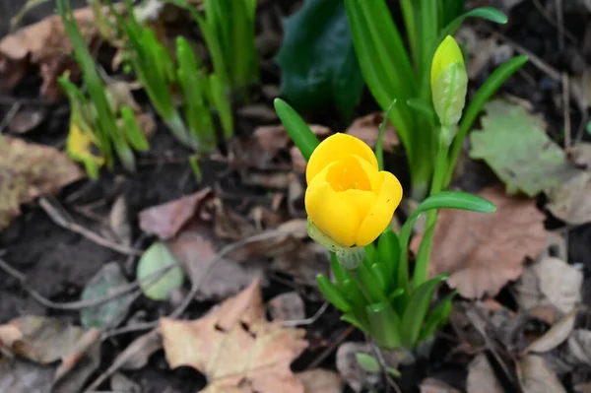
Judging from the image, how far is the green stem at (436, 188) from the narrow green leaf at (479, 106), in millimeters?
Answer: It's about 39 mm.
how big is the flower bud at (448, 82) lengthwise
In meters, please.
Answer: close to 0.027 m
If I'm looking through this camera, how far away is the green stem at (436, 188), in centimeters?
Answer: Depth: 31.9 cm.
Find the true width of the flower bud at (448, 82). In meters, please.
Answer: Just about 0.010 m.
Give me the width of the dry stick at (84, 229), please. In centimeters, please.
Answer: Around 0.3 cm across.
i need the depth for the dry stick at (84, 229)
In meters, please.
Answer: Roughly 0.420 m.
